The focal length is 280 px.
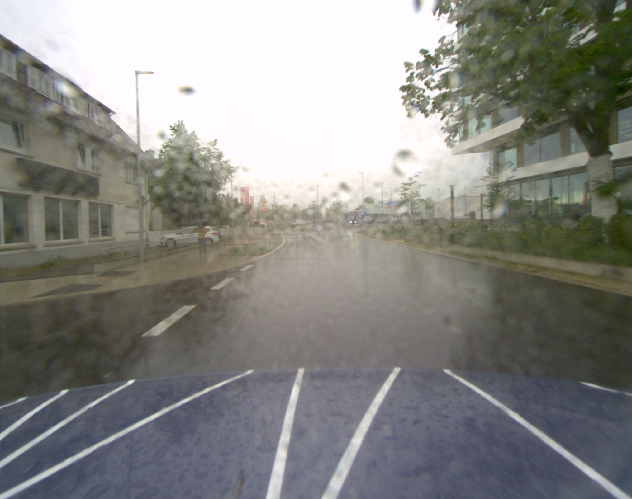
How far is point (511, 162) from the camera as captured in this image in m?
18.1

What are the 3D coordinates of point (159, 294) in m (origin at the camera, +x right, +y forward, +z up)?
(-4.15, 7.37, -1.16)

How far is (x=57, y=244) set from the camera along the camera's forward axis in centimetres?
1216

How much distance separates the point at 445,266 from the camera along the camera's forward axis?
1049 centimetres

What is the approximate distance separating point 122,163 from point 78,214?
16.6 ft

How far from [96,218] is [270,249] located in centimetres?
1079

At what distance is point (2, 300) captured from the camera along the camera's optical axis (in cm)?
655

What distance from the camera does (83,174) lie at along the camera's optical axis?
13.4 metres

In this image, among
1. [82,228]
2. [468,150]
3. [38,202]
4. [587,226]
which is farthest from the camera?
[468,150]

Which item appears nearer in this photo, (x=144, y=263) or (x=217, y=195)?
(x=144, y=263)

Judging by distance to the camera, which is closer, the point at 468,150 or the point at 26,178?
the point at 26,178

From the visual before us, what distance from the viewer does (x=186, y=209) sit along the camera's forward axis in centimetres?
2696

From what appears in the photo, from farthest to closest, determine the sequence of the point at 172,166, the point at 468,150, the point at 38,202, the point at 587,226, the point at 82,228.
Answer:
the point at 468,150 > the point at 172,166 > the point at 82,228 > the point at 38,202 > the point at 587,226

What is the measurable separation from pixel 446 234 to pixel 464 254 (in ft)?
16.1

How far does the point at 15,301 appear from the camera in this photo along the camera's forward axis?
256 inches

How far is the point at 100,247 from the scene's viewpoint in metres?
14.8

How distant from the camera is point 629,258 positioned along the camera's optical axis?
292 inches

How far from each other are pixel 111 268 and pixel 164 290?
3349mm

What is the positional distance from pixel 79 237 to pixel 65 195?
2.13 metres

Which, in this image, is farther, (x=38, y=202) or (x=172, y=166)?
(x=172, y=166)

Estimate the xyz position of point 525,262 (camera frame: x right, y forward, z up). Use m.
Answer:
(6.62, 9.42, -0.38)

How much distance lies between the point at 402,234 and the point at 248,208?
74.8 feet

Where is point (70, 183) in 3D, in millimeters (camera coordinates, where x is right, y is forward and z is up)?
(-11398, 12371, 3049)
